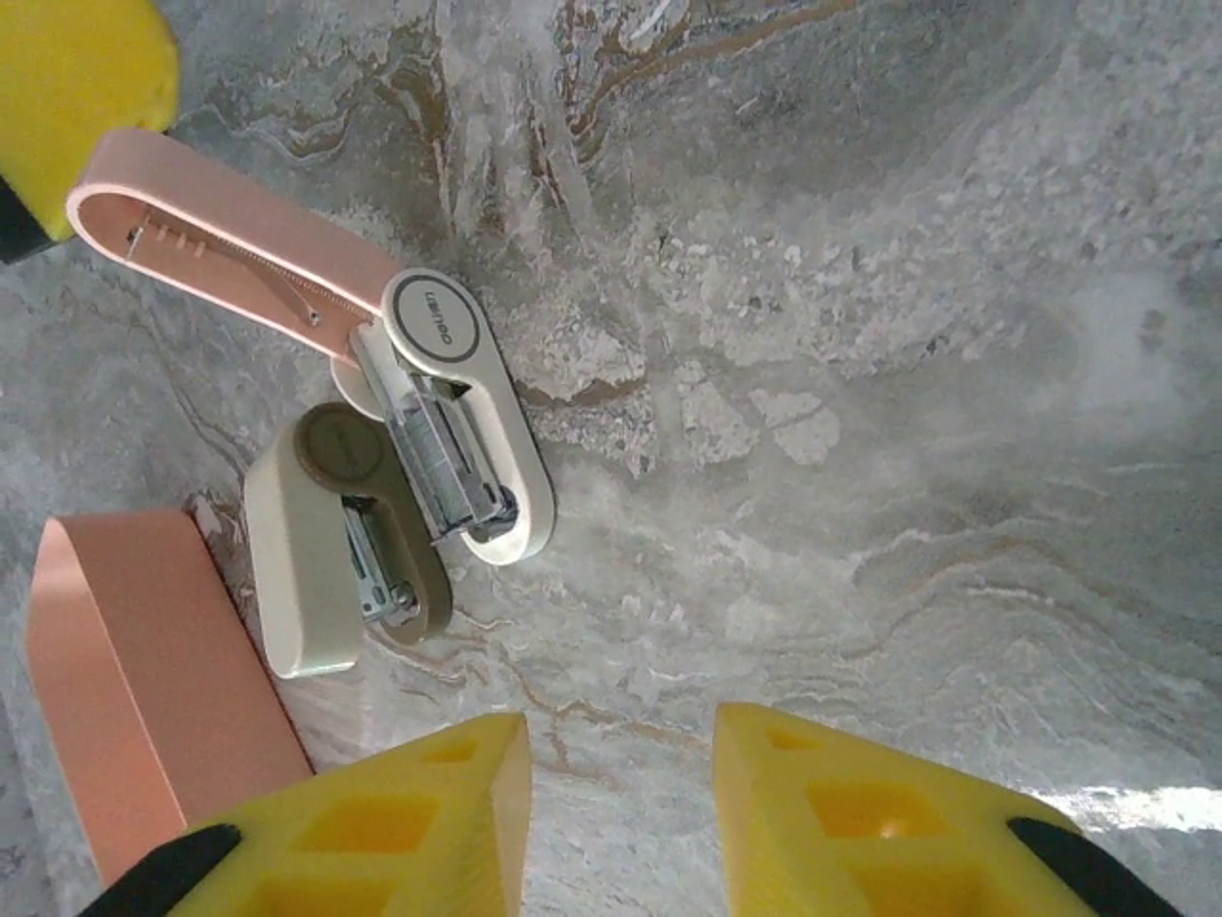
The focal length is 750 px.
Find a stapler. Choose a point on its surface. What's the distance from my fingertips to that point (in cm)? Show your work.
Where the fingertips would meet: at (622, 741), depth ≈ 9.3 cm
Stapler: at (405, 335), depth ≈ 15.2 cm
Ahead = object depth - fingertip depth = 15.2 - 9.3 = 5.9 cm
Right of the fingertips ≈ -4.3 cm
Down from the fingertips ≈ -6.1 cm
Total distance = √(ahead² + right² + down²) = √(5.9² + (-4.3)² + (-6.1)²) = 9.5 cm
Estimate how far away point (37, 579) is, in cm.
30.3
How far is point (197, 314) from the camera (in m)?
0.27
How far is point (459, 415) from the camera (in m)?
0.16
